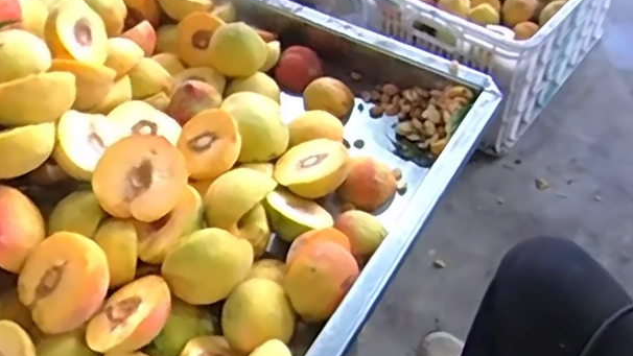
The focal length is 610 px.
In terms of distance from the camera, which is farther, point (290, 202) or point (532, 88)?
point (532, 88)

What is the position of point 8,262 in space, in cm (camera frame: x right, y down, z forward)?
(-22.0, 6.0, 47.1)

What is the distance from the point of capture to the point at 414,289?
98.4cm

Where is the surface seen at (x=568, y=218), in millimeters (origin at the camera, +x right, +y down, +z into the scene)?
(449, 73, 1052)

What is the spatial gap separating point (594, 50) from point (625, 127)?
0.860ft

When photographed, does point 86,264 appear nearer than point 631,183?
Yes

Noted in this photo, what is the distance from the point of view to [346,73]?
726mm

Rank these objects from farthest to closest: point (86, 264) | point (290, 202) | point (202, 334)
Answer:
point (290, 202)
point (202, 334)
point (86, 264)

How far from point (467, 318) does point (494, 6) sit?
544 mm

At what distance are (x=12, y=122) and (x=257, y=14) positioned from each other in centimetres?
33.4

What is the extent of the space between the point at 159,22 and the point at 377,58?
0.266 m

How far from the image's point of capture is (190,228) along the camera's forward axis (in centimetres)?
50.4

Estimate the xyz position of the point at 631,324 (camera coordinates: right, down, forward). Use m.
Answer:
(0.232, 0.108, 0.436)

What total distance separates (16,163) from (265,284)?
20.6 centimetres

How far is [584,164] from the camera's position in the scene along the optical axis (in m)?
1.127

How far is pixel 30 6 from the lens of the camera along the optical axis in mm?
592

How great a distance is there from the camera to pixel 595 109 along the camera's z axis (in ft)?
4.057

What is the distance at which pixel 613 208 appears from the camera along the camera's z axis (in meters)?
1.059

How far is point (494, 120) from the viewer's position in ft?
3.581

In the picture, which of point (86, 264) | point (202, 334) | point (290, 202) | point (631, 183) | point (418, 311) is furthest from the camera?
point (631, 183)

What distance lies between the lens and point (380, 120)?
680 mm

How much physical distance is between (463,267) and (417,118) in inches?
17.04

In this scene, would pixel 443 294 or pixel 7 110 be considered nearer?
pixel 7 110
